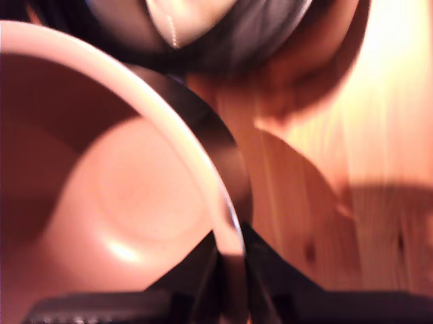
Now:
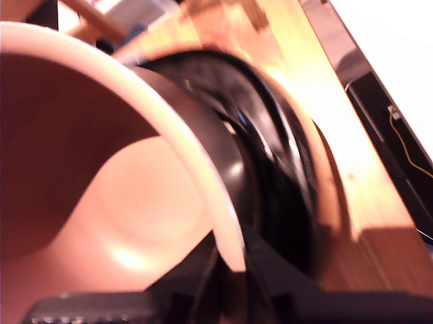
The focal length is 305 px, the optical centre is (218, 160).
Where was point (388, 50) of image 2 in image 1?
out of view
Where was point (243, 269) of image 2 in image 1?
moved
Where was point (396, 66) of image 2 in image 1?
out of view
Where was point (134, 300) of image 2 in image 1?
on the gripper
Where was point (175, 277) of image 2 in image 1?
on the gripper
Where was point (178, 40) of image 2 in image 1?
out of view
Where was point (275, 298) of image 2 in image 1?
on the gripper
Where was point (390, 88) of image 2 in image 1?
out of view
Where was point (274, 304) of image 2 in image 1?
on the gripper
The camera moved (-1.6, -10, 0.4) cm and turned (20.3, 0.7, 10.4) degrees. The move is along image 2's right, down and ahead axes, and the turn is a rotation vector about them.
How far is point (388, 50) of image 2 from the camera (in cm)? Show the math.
Match in image 1: out of view, so can't triangulate
Depth by eye ≈ 30.1 cm
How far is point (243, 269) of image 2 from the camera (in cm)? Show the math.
Match in image 1: it moved, so can't triangulate
Depth by eye ≈ 10.0 cm
